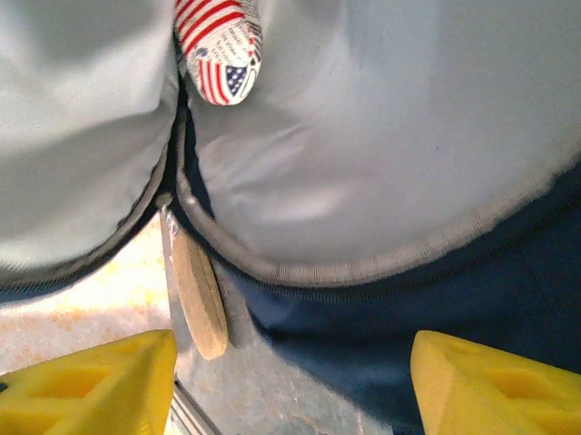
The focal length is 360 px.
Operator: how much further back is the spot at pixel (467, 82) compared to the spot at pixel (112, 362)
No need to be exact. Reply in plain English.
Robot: The depth of the spot at pixel (467, 82) exceeds that of the spot at pixel (112, 362) by 6cm.
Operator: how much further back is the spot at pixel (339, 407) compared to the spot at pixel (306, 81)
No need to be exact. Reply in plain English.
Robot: The depth of the spot at pixel (339, 407) exceeds that of the spot at pixel (306, 81) by 6cm.
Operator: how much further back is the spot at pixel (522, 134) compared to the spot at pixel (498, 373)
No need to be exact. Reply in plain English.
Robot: The depth of the spot at pixel (522, 134) exceeds that of the spot at pixel (498, 373) by 5cm.
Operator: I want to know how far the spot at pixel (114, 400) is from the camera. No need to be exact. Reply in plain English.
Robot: In this image, the depth of the spot at pixel (114, 400) is roughly 6cm.
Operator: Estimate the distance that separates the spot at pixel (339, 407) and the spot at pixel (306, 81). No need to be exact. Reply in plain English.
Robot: The vector from the spot at pixel (339, 407) to the spot at pixel (306, 81) has a length of 23cm.
